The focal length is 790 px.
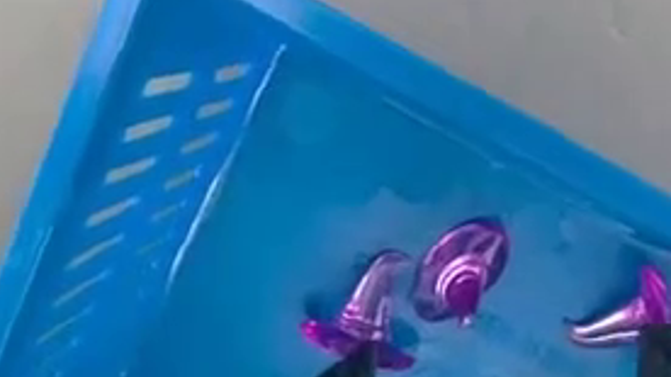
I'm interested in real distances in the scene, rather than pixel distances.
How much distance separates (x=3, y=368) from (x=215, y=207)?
0.06 meters

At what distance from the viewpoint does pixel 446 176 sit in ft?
0.51

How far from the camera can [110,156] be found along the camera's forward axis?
10.7 centimetres

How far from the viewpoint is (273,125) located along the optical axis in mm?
154

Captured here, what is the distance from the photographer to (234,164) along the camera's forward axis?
156 millimetres

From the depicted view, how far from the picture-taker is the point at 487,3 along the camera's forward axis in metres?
0.15

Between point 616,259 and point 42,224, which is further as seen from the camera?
point 616,259

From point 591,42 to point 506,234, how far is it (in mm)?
41

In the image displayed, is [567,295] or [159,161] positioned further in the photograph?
[567,295]

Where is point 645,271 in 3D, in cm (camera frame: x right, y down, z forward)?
(6.4, 1.7, 15.5)

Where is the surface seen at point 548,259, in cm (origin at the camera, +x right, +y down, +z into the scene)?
(4.4, 1.4, 15.8)

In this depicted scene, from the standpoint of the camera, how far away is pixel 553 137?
0.09 meters

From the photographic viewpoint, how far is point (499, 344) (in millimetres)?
165

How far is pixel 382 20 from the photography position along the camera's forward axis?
0.489 feet

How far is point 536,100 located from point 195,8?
7.6 centimetres

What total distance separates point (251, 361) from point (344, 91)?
0.06 metres

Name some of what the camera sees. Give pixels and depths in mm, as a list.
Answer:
- blue slotted plastic tray [178, 120]: 125 mm
